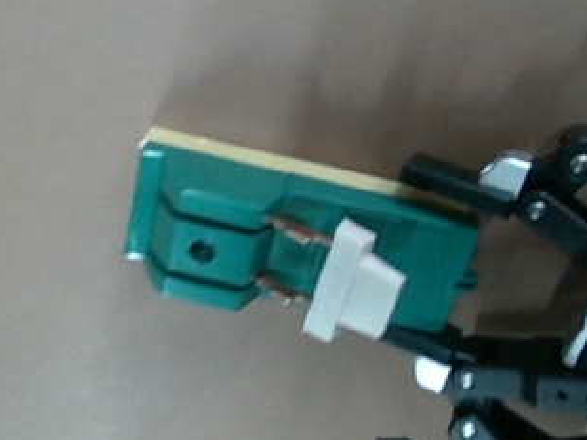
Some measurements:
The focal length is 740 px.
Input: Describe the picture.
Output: Black gripper fingers hold a green plastic component with a cream edge, copper-colored metal pieces and a white block, against a plain brownish surface.
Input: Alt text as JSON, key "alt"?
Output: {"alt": "A black gripper holding a green plastic part with a white piece and copper-colored contacts"}
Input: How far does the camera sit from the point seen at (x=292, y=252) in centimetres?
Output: The point seen at (x=292, y=252) sits about 25.2 centimetres away.
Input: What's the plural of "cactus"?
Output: Cacti or cactuses.
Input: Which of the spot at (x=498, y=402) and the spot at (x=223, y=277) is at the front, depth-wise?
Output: The spot at (x=223, y=277) is closer.
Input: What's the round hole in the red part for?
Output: The part with the hole is green, not red; its purpose isn't clear.
